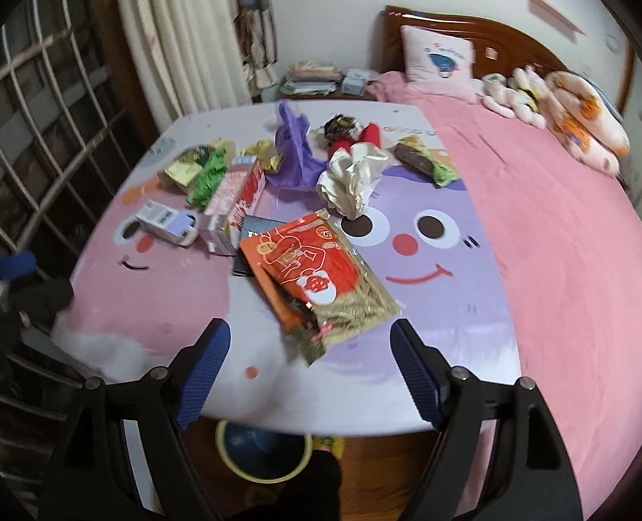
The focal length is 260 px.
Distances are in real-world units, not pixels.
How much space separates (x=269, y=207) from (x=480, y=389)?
0.348 metres

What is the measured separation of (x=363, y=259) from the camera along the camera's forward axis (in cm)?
29.8

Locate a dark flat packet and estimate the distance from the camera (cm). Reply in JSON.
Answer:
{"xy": [252, 235], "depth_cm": 29.7}

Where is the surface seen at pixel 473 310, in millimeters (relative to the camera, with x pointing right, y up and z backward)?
(183, -62, -262)

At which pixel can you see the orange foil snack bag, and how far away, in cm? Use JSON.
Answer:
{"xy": [314, 272], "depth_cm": 26.5}

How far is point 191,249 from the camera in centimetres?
32.5

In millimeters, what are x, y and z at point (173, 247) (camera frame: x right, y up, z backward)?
(-215, 17, -328)

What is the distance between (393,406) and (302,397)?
90 millimetres

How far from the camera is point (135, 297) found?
282mm

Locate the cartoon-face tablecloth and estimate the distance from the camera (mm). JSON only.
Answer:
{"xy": [462, 315], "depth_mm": 260}

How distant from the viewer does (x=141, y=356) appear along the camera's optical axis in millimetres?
238

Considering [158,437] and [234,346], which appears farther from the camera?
[234,346]

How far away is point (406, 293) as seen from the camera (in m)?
0.281

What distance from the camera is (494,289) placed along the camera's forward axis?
27.5 cm

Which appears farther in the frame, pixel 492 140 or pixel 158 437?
pixel 492 140

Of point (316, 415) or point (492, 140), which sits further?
point (492, 140)

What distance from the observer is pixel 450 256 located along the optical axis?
30.5cm

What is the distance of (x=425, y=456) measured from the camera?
0.655 metres

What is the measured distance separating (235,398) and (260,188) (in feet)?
0.956

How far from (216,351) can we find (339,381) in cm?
16.4
